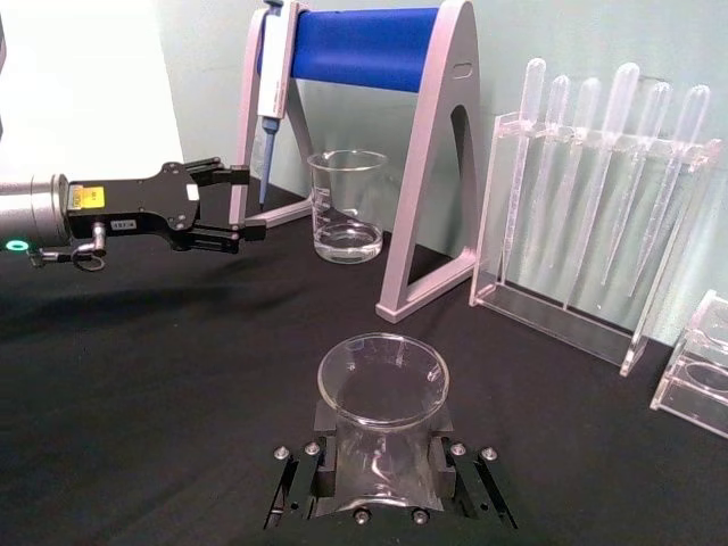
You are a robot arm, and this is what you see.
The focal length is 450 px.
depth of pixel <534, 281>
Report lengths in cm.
Its depth is about 48.2 cm.
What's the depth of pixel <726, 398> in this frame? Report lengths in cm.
30.0 cm from the camera.
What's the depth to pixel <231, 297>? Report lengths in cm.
About 46.7 cm from the camera.
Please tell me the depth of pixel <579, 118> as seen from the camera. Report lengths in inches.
Estimated at 13.5 in.
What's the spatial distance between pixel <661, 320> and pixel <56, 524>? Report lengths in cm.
Estimated: 48.1 cm.
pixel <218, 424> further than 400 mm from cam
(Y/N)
N
